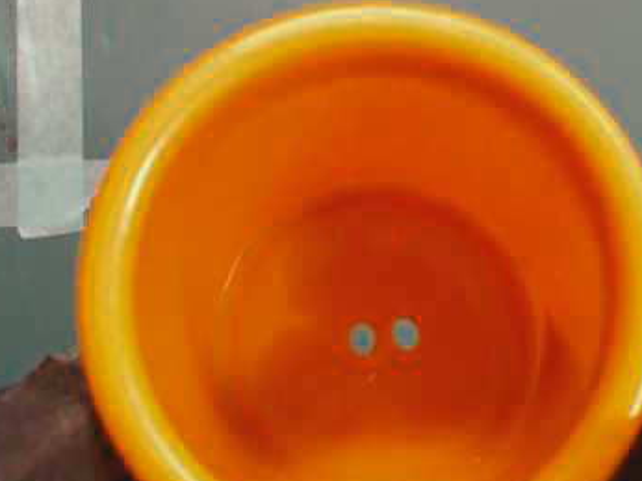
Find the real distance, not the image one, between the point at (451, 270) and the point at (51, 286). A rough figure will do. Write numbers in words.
nine centimetres
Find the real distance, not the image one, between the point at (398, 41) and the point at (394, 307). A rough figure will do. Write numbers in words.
five centimetres
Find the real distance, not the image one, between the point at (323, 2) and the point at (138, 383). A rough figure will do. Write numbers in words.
thirteen centimetres
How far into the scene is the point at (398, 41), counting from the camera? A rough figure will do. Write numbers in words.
twelve centimetres
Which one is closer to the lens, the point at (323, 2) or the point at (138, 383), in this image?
the point at (138, 383)
